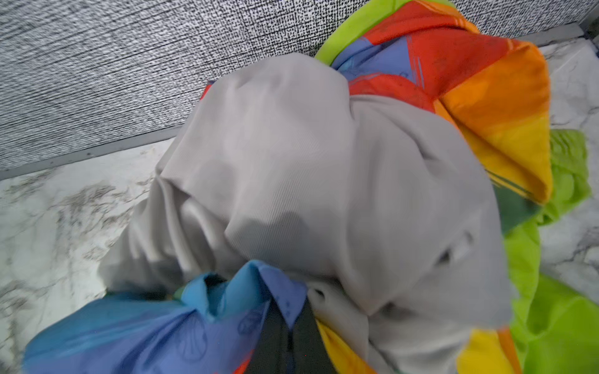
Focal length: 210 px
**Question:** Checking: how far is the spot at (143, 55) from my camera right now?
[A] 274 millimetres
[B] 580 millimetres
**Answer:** [A]

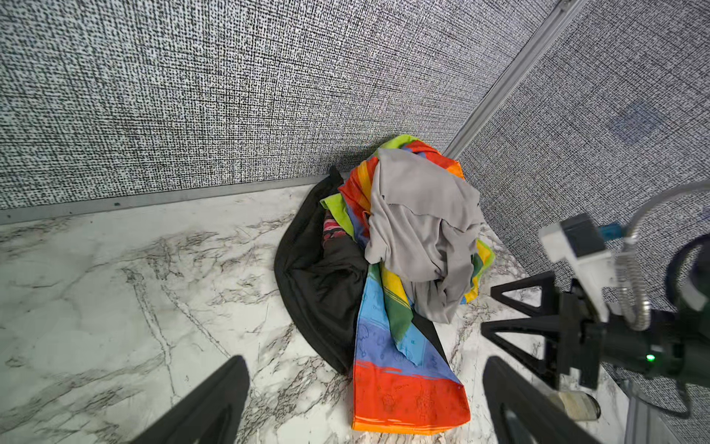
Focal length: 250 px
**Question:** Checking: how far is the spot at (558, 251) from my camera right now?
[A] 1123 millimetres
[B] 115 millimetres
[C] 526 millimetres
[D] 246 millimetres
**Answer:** [D]

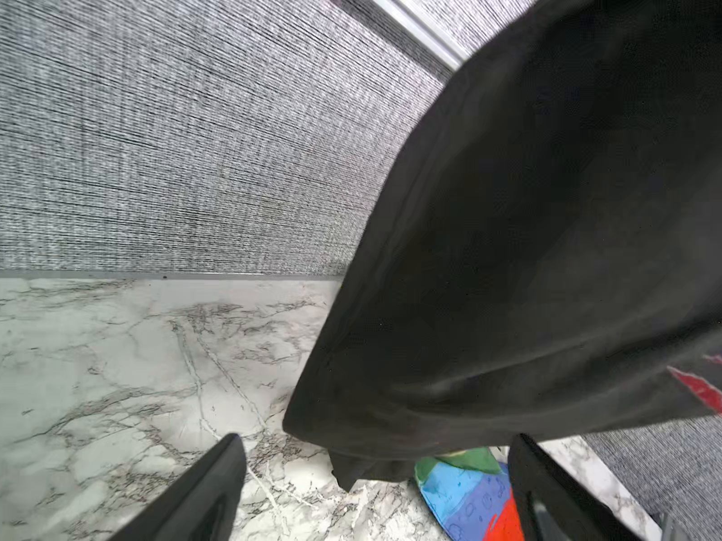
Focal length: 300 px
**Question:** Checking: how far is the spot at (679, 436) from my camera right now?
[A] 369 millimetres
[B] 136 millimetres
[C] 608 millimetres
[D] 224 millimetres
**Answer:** [C]

